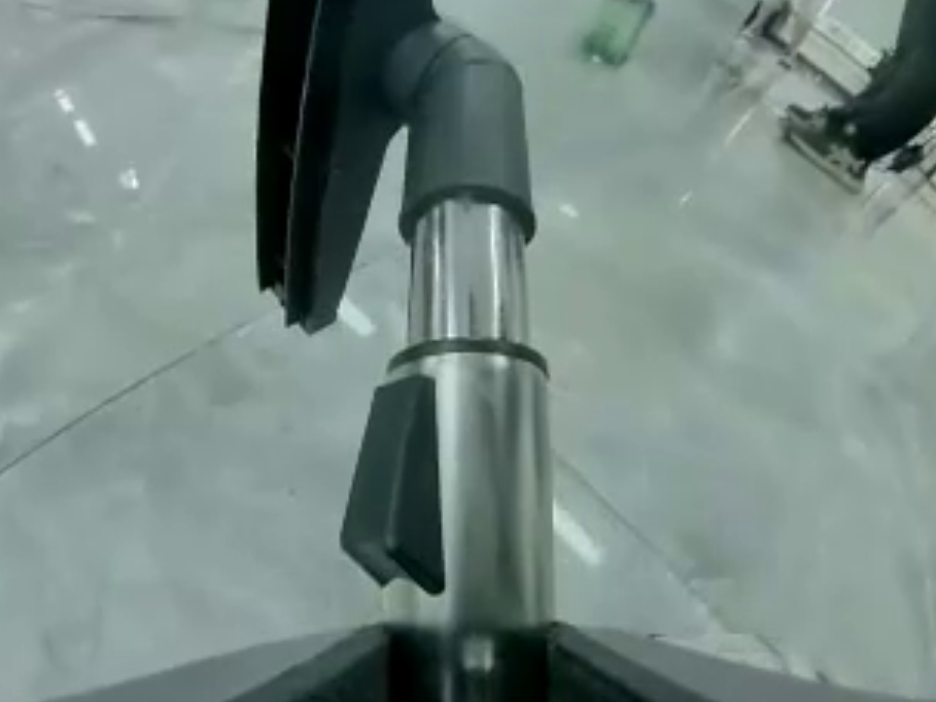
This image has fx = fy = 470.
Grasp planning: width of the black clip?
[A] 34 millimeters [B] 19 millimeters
B

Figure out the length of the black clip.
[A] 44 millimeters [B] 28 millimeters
A

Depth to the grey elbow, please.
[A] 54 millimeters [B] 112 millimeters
B

